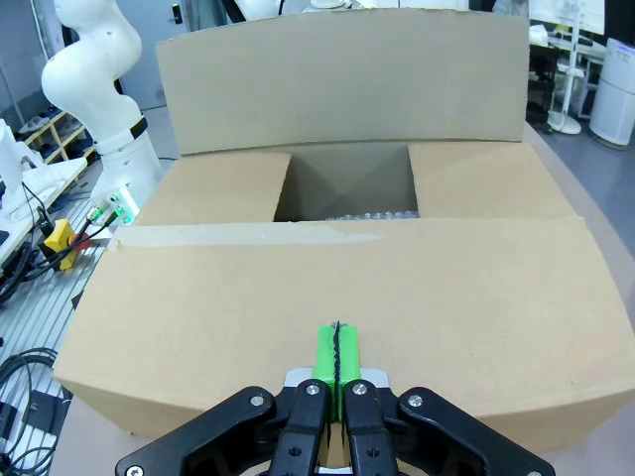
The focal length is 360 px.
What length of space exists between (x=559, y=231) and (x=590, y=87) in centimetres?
357.0

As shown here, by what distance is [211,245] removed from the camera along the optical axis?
0.232 meters

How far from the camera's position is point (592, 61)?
87.55 inches

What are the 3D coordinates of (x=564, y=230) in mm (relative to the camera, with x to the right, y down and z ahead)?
(164, -11, 202)

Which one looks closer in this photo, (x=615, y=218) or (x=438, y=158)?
(x=438, y=158)

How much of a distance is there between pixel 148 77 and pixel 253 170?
13.102 feet

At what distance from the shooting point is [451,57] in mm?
274

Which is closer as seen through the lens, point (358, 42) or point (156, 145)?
point (358, 42)

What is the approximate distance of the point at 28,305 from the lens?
21.92 inches

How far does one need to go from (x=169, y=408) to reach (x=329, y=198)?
26.6 centimetres

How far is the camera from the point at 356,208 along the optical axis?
37.9 centimetres

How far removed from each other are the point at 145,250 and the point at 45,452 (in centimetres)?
39.9

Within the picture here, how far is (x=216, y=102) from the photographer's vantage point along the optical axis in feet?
1.060

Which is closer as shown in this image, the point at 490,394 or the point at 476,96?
the point at 490,394

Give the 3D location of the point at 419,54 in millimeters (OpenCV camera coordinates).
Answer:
(88, -170, 277)

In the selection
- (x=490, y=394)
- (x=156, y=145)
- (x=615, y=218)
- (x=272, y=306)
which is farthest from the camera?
(x=156, y=145)

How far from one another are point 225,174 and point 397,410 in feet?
0.851

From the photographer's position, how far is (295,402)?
9.7cm

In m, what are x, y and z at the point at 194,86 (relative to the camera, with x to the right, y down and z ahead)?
(-0.119, -0.154, 0.309)

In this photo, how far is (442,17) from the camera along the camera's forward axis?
0.253 m

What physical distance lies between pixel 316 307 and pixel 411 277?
55 mm

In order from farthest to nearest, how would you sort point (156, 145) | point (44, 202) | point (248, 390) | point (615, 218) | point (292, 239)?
point (156, 145) → point (615, 218) → point (44, 202) → point (292, 239) → point (248, 390)

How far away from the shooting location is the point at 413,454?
95 mm
